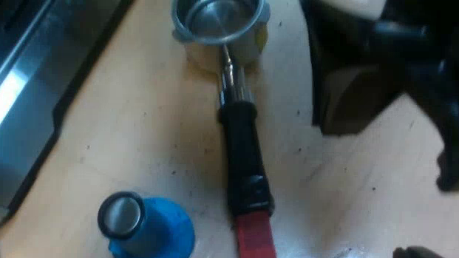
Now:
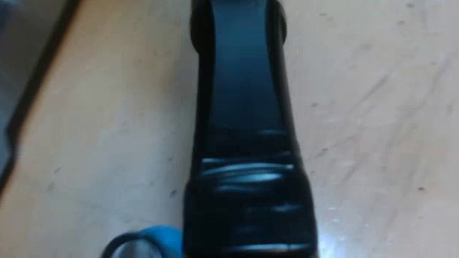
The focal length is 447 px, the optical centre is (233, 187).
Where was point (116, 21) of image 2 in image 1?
[147, 34]
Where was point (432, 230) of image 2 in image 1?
[377, 223]
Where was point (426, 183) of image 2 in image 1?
[377, 185]
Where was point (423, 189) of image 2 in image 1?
[375, 190]
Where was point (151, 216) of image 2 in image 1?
[154, 190]
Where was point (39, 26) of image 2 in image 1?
[84, 35]
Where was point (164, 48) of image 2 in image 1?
[181, 58]
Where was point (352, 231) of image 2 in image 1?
[311, 217]
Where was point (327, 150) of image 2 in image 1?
[300, 151]
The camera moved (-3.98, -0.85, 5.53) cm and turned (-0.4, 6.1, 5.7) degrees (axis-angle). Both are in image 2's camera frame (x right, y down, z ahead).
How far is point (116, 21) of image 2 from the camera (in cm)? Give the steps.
Same point in image 1: (147, 34)
Lens distortion: small
With the camera's turn undone = (147, 34) rotated by (0.4, -6.1, -5.7) degrees = (81, 38)
Parallax in x = 81 - 116 = -35 px
Pixels from centre = 81 - 233 = -152 px
Depth = (focal length × move right - pixels from centre × move ahead) / parallax = (447 × (-3.98) - (-152) × 5.53) / (-35) = (-1779.06 - (-840.56)) / (-35) = -938.5 / (-35) = 26.8 cm
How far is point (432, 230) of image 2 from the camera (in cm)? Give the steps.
Same point in image 1: (377, 223)
Lens distortion: small
With the camera's turn undone = (377, 223) rotated by (0.4, -6.1, -5.7) degrees = (329, 207)
Parallax in x = 329 - 432 = -103 px
Pixels from centre = 329 - 233 = 96 px
Depth = (focal length × move right - pixels from centre × move ahead) / parallax = (447 × (-3.98) - 96 × 5.53) / (-103) = (-1779.06 - 530.88) / (-103) = -2309.94 / (-103) = 22.4 cm
